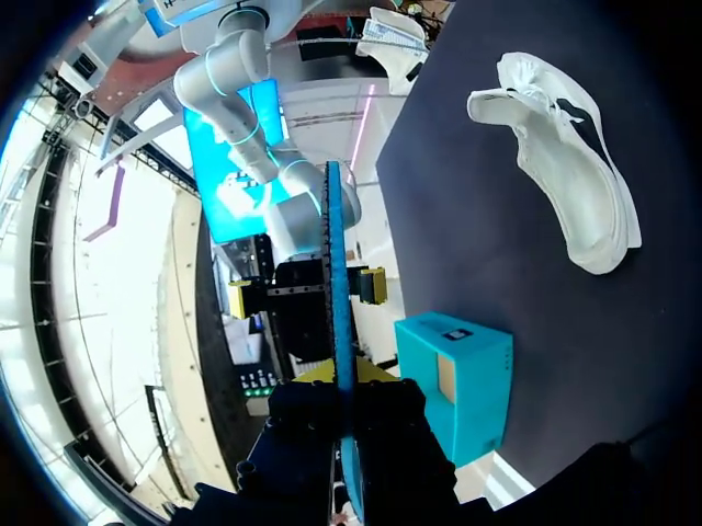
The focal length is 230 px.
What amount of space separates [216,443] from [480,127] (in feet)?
21.874

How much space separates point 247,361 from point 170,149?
18.662ft

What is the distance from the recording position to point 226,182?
1297 mm

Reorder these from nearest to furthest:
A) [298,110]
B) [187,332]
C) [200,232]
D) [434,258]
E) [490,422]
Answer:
1. [490,422]
2. [434,258]
3. [298,110]
4. [187,332]
5. [200,232]

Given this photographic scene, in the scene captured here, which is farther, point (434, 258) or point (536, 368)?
point (434, 258)

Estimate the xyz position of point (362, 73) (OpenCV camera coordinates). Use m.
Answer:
(0.113, -1.607, 1.411)

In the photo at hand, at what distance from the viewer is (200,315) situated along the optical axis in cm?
502.6

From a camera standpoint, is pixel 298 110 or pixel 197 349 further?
pixel 197 349

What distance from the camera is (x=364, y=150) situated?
3773 millimetres

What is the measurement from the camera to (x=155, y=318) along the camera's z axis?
3.705 metres

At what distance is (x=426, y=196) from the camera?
0.607 m

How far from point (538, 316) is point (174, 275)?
617.9 centimetres

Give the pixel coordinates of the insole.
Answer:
(338,274)

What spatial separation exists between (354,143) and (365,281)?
4.526 metres

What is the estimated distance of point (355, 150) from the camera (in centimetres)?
424.0

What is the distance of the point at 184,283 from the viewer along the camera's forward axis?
4.701 metres

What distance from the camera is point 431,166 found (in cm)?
53.4

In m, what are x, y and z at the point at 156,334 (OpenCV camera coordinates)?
(-4.201, 1.444, 3.614)
